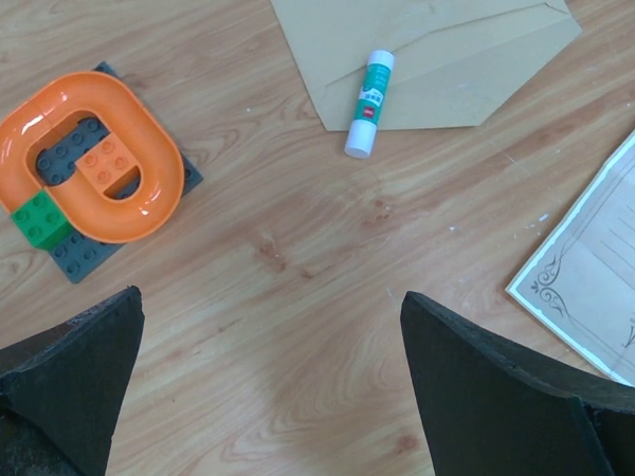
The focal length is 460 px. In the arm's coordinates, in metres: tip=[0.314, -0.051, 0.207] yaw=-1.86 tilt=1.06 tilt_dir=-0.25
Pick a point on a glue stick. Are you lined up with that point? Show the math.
Glue stick: at (364, 126)
Where the gripper would land if lowered straight down: (289, 314)
Offset right in the image ≈ 0.055 m
Offset up in the image ≈ 0.137 m
Image right, in the arm's axes = (cos(yaw), sin(yaw)) = (cos(-1.86), sin(-1.86)) = (-0.285, -0.958)
Image up, in the arm's axes = (-sin(yaw), cos(yaw)) = (0.958, -0.285)
Move = offset right * image right + offset up * image up = 0.055 * (-0.285, -0.958) + 0.137 * (0.958, -0.285) = (0.116, -0.092) m
New position = tip + move = (0.314, -0.051) + (0.116, -0.092) = (0.430, -0.143) m
Length of the move = sqrt(0.116^2 + (-0.092)^2) = 0.148 m
Lined up (within 0.02 m)? 0.148 >= 0.02, so no
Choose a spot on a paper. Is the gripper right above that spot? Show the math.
Paper: at (614, 282)
Where the gripper would land if lowered straight down: (289, 314)
Offset right in the image ≈ 0.242 m
Offset up in the image ≈ 0.024 m
Image right, in the arm's axes = (cos(yaw), sin(yaw)) = (cos(-1.86), sin(-1.86)) = (-0.285, -0.958)
Image up, in the arm's axes = (-sin(yaw), cos(yaw)) = (0.958, -0.285)
Move = offset right * image right + offset up * image up = 0.242 * (-0.285, -0.958) + 0.024 * (0.958, -0.285) = (-0.046, -0.239) m
New position = tip + move = (0.314, -0.051) + (-0.046, -0.239) = (0.268, -0.290) m
Length of the move = sqrt((-0.046)^2 + (-0.239)^2) = 0.243 m
Lined up (within 0.02 m)? 0.243 >= 0.02, so no
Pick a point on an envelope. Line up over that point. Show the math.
Envelope: at (473, 39)
Where the gripper would land if lowered straight down: (289, 314)
Offset right in the image ≈ 0.147 m
Offset up in the image ≈ 0.219 m
Image right, in the arm's axes = (cos(yaw), sin(yaw)) = (cos(-1.86), sin(-1.86)) = (-0.285, -0.958)
Image up, in the arm's axes = (-sin(yaw), cos(yaw)) = (0.958, -0.285)
Move = offset right * image right + offset up * image up = 0.147 * (-0.285, -0.958) + 0.219 * (0.958, -0.285) = (0.168, -0.203) m
New position = tip + move = (0.314, -0.051) + (0.168, -0.203) = (0.482, -0.254) m
Length of the move = sqrt(0.168^2 + (-0.203)^2) = 0.264 m
Lined up to begin with (within 0.02 m)? 0.264 >= 0.02, so no
